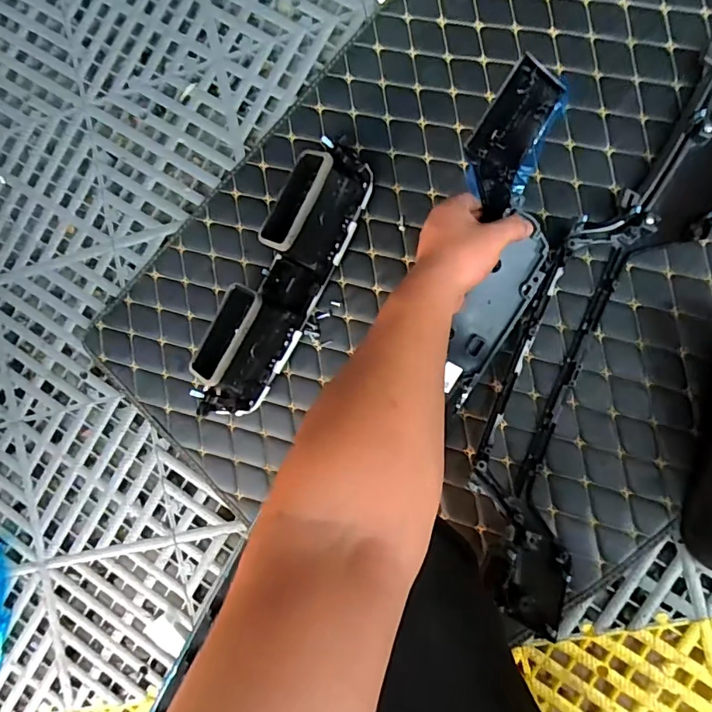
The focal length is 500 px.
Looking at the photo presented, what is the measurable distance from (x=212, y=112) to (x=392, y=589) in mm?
639

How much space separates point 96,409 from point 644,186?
737 mm

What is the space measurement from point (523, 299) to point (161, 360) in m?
0.455

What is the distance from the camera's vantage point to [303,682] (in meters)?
0.202

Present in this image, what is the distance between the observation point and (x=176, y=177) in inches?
26.55

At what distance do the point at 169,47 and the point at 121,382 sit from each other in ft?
1.511

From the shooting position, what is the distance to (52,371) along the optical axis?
70.6 centimetres

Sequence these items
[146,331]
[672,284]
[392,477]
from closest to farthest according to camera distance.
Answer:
[392,477] < [672,284] < [146,331]

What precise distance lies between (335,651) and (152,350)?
52.9 centimetres

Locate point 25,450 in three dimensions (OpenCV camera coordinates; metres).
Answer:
(-0.470, 0.134, 0.714)

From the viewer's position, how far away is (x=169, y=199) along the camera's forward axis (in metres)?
0.676

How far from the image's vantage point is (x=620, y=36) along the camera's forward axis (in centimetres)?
57.7

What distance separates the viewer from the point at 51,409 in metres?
0.700

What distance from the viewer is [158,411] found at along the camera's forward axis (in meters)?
0.656

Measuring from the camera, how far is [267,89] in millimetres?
658

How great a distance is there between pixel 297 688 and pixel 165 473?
527 mm

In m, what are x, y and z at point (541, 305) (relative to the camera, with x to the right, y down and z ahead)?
(0.208, -0.056, 0.562)

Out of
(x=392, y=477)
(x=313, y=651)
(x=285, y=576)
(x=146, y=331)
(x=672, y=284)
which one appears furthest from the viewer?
(x=146, y=331)

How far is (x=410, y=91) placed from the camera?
0.617 metres

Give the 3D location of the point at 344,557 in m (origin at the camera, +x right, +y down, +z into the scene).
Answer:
(-0.006, 0.103, 0.257)

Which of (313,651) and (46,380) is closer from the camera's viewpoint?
(313,651)

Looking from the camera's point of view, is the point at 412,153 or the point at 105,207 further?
the point at 105,207
